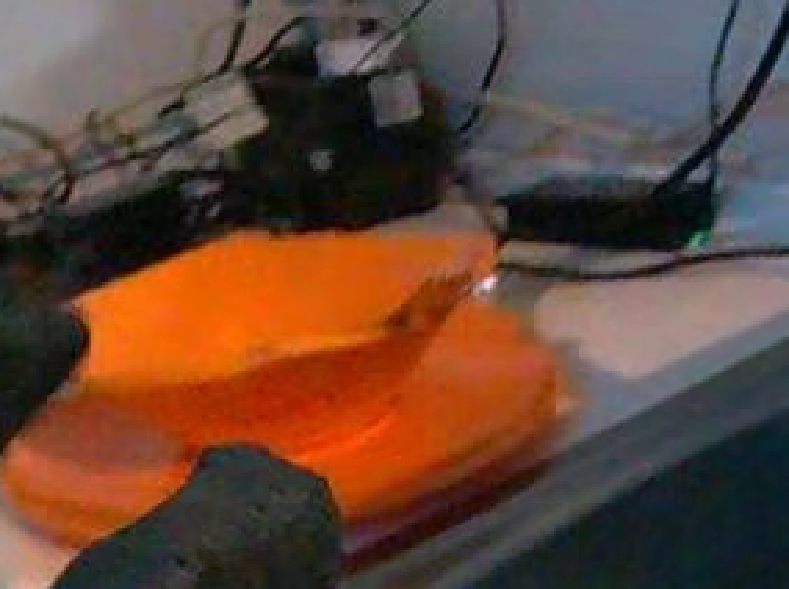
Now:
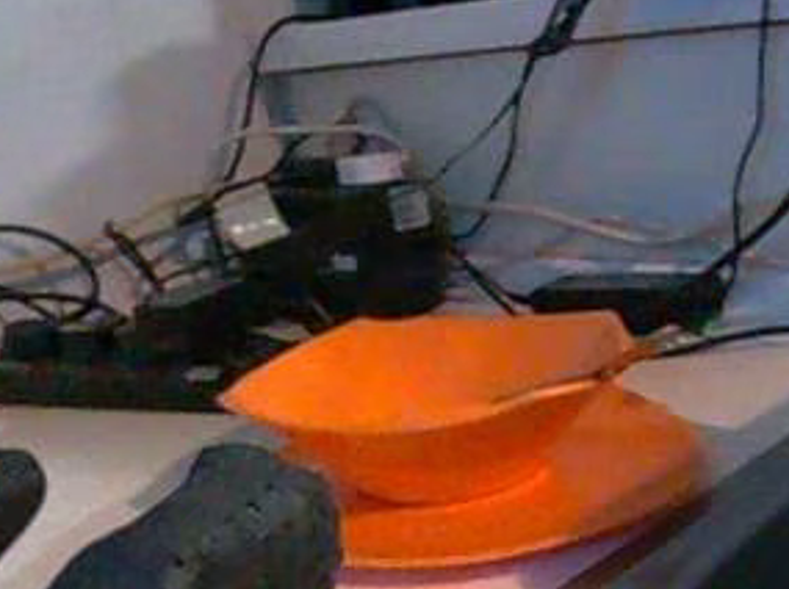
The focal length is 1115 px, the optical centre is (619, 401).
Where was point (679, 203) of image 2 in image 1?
[662, 97]
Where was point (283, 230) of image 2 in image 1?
[261, 124]
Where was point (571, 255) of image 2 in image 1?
[571, 153]
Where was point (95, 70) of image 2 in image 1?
out of view
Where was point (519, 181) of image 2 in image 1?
[507, 68]
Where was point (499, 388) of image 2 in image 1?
[369, 318]
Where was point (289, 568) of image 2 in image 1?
on the gripper
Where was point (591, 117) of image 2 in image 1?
out of view
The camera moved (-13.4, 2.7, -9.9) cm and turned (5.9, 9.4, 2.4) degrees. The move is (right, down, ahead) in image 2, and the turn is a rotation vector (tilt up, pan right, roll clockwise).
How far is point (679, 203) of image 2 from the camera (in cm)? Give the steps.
In image 1: (662, 97)
Lens distortion: small
With the camera's turn undone = (662, 97) rotated by (-5.9, -9.4, -2.4) degrees = (469, 218)
Disparity in x = 469 - 679 = -210 px
Pixels from centre = 469 - 619 = -150 px
Depth = (focal length * move right - pixels from centre * move ahead) / disparity = (1115 * (-13.4) - (-150) * (-9.9)) / (-210) = (-14941 - 1485) / (-210) = -16426 / (-210) = 78.2 cm
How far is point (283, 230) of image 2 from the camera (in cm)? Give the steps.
In image 1: (261, 124)
Lens distortion: small
With the camera's turn undone = (261, 124) rotated by (-5.9, -9.4, -2.4) degrees = (46, 248)
Disparity in x = 46 - 283 = -237 px
Pixels from centre = 46 - 619 = -573 px
Depth = (focal length * move right - pixels from centre * move ahead) / disparity = (1115 * (-13.4) - (-573) * (-9.9)) / (-237) = (-14941 - 5672.7) / (-237) = -20613.7 / (-237) = 87.0 cm
